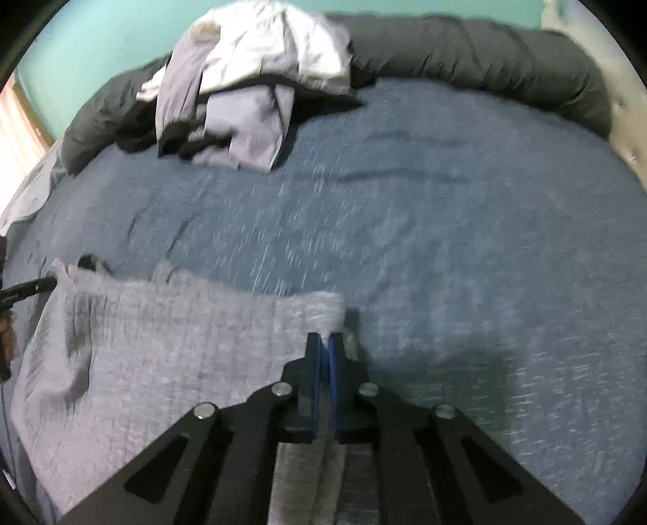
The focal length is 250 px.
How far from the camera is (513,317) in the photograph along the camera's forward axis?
0.442 ft

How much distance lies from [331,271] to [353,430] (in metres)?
0.12

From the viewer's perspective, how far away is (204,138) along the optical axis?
0.29 metres

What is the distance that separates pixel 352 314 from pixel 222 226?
0.470ft

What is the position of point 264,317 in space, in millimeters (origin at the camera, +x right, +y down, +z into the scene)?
(-35, 24, 144)

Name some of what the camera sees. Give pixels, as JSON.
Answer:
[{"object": "dark rolled duvet", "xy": [485, 53]}]

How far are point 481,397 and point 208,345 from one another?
171 mm

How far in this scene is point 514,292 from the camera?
0.14 meters

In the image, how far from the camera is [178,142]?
12.09 inches

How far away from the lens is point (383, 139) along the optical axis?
0.26m

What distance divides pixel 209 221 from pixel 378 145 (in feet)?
0.67

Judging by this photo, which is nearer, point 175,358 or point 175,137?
point 175,358

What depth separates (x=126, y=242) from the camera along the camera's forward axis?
0.22 meters

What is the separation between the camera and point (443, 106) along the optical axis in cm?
30.5

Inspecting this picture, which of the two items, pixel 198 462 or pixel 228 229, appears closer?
pixel 198 462

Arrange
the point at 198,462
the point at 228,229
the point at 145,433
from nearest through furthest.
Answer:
the point at 198,462, the point at 145,433, the point at 228,229

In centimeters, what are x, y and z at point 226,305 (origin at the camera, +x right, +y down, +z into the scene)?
(-6.2, 1.9, 15.1)

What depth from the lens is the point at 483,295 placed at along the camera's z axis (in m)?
0.15
